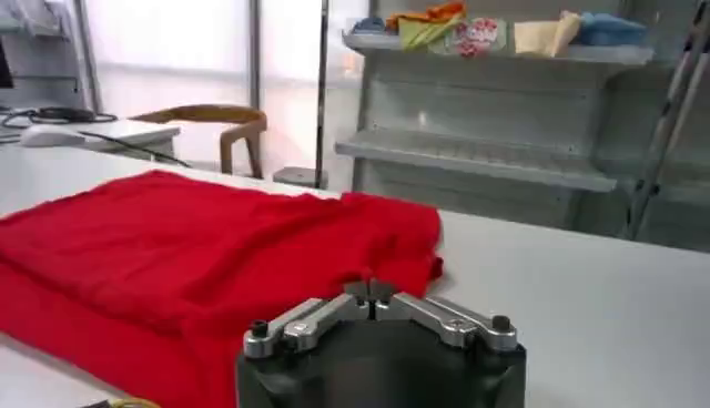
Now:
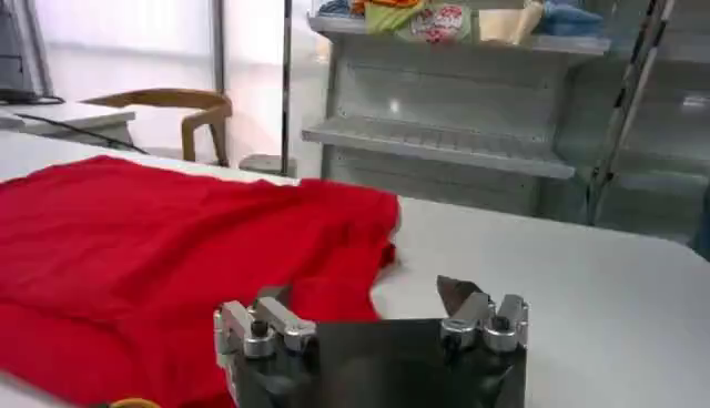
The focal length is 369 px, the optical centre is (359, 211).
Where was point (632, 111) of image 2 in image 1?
[680, 121]
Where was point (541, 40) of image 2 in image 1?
[579, 51]
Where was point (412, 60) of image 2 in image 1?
[444, 73]
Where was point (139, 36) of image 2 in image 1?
[181, 56]
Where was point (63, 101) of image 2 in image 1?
[116, 118]
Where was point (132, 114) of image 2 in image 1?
[177, 130]
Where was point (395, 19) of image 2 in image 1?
[429, 34]
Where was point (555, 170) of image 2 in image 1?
[594, 182]
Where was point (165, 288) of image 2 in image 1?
[226, 296]
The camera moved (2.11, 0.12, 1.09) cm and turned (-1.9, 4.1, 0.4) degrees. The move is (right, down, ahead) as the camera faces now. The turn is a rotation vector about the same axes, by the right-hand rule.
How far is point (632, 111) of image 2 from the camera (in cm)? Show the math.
Same point in image 1: (680, 121)
Lens distortion: small
Corrected for the turn = (680, 121) rotated by (1.9, -4.1, -0.4) degrees = (638, 111)
Disparity in x = 638 − 632 = 6 px, too small to triangulate
Estimated depth ≈ 95.1 cm
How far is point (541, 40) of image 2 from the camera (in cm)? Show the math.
Same point in image 1: (579, 51)
Lens distortion: small
Corrected for the turn = (579, 51) rotated by (1.9, -4.1, -0.4) degrees = (546, 41)
Disparity in x = 546 − 541 = 5 px, too small to triangulate
Estimated depth ≈ 104.1 cm
